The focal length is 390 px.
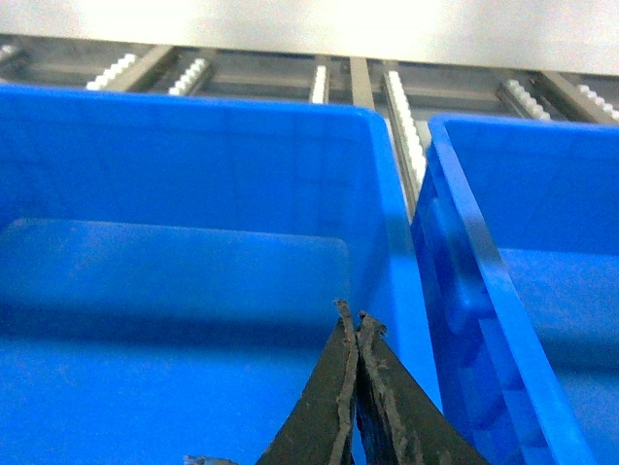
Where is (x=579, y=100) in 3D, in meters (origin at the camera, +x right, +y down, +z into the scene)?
(0.589, -0.288, 0.838)

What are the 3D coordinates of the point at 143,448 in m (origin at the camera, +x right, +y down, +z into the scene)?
(-0.123, 0.160, 0.284)

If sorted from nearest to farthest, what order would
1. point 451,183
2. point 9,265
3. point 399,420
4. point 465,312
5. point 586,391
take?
point 399,420, point 465,312, point 451,183, point 586,391, point 9,265

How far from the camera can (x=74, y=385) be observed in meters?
0.319

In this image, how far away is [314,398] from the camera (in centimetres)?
7.0

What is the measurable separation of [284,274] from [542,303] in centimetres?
27.8

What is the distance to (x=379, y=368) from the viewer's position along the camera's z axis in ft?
0.255

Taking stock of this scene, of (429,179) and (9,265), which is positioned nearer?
(429,179)

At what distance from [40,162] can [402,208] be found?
375 mm

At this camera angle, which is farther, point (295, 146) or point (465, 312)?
point (295, 146)

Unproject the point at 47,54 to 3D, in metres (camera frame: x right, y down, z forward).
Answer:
(-0.645, -0.437, 0.969)

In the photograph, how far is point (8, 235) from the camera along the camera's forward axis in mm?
436

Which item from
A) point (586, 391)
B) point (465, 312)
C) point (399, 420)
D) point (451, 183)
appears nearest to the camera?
point (399, 420)

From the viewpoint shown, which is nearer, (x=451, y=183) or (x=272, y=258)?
(x=451, y=183)

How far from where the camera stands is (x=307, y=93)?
0.955 metres

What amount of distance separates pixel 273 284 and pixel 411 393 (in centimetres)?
33.6

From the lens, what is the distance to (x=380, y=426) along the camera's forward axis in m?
0.069

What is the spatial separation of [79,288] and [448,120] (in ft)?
1.290

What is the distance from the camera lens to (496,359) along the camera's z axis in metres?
0.196

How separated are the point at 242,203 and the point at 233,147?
7.0cm

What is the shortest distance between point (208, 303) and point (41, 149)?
0.228 metres

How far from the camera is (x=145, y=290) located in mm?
394

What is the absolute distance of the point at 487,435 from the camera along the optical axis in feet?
0.685
